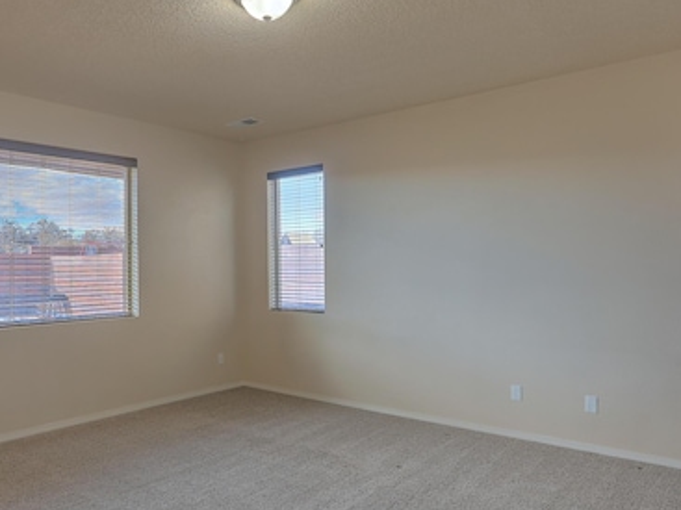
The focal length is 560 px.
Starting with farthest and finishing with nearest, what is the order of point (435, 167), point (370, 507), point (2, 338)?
point (435, 167), point (2, 338), point (370, 507)

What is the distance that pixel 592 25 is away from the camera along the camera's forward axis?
3490 millimetres

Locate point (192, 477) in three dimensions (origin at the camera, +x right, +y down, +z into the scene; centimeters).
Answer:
(-93, 139, 337)

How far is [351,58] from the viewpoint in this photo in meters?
3.76

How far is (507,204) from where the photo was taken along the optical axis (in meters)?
4.58

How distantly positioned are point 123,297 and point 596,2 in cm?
409

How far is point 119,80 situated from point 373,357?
3156 mm

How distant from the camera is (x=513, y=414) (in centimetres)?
452

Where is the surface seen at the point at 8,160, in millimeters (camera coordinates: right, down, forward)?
(-2596, -745, 4060)

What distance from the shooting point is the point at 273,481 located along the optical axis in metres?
3.38

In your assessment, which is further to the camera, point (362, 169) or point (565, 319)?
point (362, 169)

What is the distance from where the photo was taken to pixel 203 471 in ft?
11.4

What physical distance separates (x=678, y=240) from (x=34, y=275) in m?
4.60

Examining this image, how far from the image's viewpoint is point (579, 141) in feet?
14.2

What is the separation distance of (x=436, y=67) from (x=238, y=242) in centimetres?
289

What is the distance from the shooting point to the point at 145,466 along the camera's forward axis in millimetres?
3507

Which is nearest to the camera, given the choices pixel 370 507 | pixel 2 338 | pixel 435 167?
pixel 370 507

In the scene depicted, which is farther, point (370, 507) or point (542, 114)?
point (542, 114)

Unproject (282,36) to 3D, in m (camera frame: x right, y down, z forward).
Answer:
(-0.35, -1.29, 3.33)

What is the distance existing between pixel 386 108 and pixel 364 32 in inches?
67.0

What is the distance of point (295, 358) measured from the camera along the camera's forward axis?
5682 millimetres

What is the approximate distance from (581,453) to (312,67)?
10.6ft
